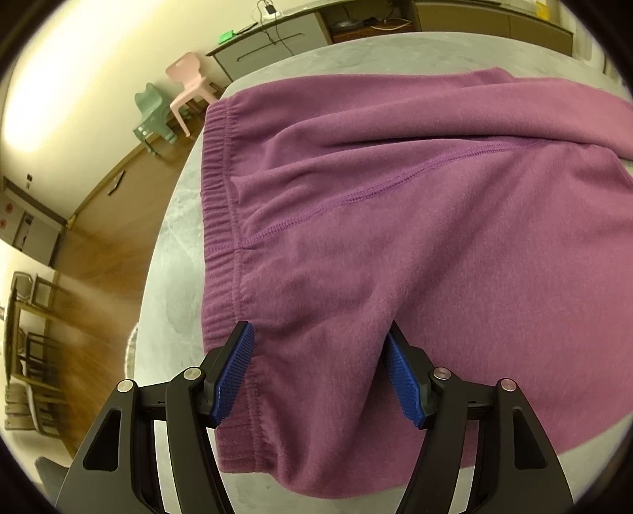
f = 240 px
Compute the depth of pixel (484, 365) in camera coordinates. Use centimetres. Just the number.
9.8
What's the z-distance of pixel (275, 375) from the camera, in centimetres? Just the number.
12.4
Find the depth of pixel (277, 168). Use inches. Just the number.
6.7
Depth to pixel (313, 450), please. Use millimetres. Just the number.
100
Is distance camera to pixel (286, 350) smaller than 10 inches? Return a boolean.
true
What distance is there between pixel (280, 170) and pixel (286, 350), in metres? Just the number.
0.120
